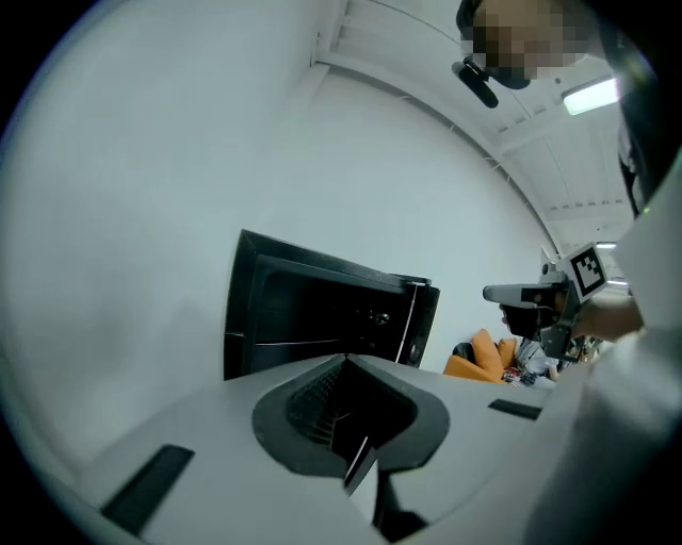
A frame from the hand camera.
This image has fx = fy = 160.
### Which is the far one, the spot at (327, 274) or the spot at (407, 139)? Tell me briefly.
The spot at (407, 139), I'd say.

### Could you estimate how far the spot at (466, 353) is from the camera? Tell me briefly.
113.2cm.

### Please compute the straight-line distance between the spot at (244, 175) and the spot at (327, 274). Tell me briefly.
Approximately 84.0cm.

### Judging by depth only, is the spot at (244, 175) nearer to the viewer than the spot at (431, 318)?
Nope.

